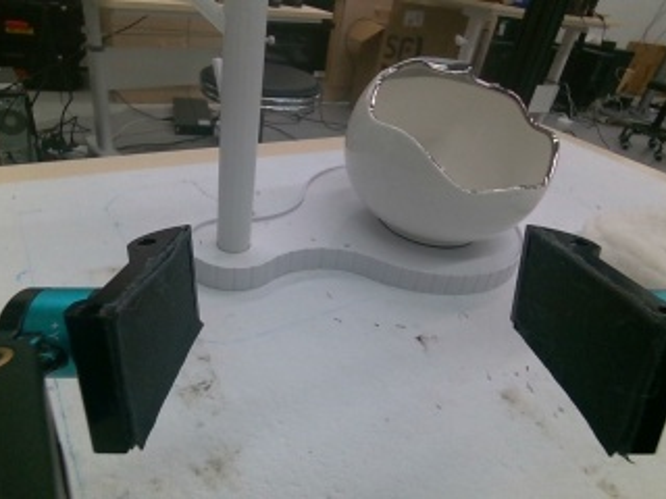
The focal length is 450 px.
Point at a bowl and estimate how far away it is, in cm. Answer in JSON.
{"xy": [450, 150], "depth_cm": 35.4}
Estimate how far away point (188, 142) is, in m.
2.120
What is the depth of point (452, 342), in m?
0.252
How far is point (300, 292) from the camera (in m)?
0.270
